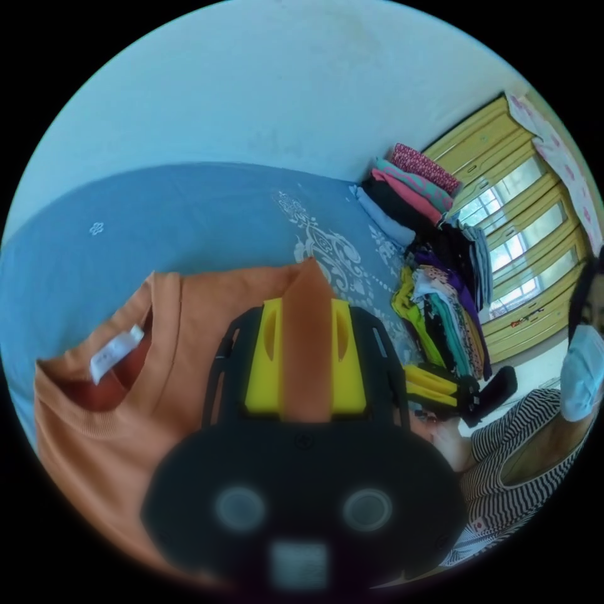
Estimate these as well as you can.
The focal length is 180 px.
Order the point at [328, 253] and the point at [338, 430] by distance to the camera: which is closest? The point at [338, 430]
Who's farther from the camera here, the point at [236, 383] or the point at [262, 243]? The point at [262, 243]
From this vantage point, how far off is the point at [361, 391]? 7 centimetres
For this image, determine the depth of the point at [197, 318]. 21 centimetres
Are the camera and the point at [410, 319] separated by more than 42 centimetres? Yes
